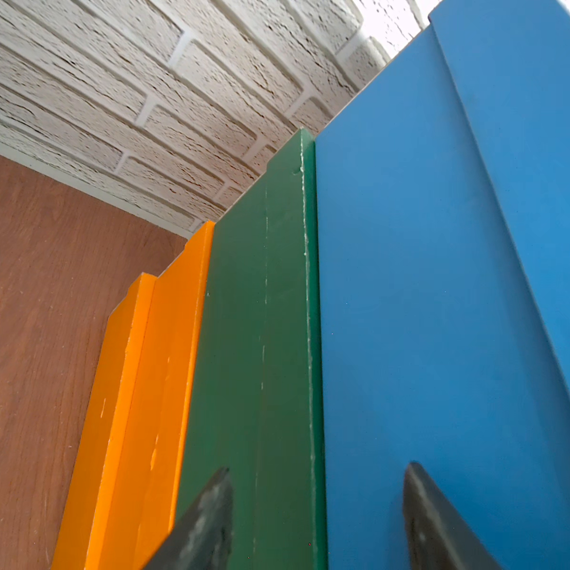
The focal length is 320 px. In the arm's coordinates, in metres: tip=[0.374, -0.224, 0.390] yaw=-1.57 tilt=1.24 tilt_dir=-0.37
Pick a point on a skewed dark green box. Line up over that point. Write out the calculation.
Skewed dark green box: at (256, 430)
Going straight down, the gripper lands at: (44, 512)
Gap right in the picture ≈ 0.018 m
Gap up in the picture ≈ 0.024 m
Picture right, in the arm's axes = (cos(yaw), sin(yaw)) = (cos(-1.57), sin(-1.57)) = (0.001, -1.000)
Picture up, in the arm's axes = (-sin(yaw), cos(yaw)) = (1.000, 0.001)
Move = gap right × picture right + gap up × picture up = 0.018 × (0.001, -1.000) + 0.024 × (1.000, 0.001) = (0.024, -0.018) m
Target = tip + move = (0.374, -0.224) + (0.024, -0.018) = (0.398, -0.242) m
Length of the move = √(0.024² + (-0.018)²) = 0.030 m
Lined up before moving (within 0.02 m)? 0.030 ≥ 0.02, so no
